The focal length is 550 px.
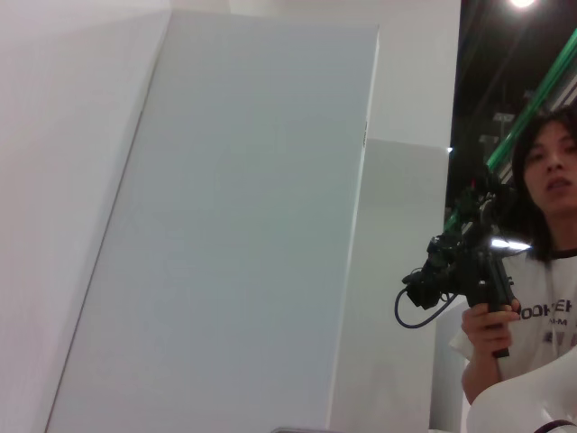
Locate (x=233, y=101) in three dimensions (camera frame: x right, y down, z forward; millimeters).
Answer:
(-84, -203, 948)

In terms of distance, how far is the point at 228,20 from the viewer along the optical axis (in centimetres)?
101.3

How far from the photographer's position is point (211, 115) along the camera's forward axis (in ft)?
3.075

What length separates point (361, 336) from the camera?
6.484ft

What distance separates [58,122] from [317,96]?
0.442 m

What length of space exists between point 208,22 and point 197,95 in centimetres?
15.7

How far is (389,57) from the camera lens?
237.6 centimetres

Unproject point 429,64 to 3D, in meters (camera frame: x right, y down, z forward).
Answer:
(0.630, -0.662, 2.367)

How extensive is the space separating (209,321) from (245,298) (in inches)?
2.50

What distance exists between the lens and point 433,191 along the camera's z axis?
216.6cm

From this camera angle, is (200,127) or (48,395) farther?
(200,127)

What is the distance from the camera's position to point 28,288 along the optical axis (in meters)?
0.672

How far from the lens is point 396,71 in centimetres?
235.4

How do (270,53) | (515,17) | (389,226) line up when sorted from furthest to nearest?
1. (515,17)
2. (389,226)
3. (270,53)

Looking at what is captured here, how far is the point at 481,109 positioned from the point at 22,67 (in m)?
4.813

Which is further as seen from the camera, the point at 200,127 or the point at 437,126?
the point at 437,126

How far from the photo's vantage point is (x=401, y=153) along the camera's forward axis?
221.9 centimetres

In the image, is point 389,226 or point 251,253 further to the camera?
point 389,226

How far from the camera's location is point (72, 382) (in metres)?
0.785

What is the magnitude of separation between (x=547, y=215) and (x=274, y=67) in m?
0.601

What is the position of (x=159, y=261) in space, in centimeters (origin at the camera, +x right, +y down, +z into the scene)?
(-19.0, 6.5, 84.8)

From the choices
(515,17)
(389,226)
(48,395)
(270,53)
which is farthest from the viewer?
(515,17)

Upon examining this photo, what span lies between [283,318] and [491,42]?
399.4 cm
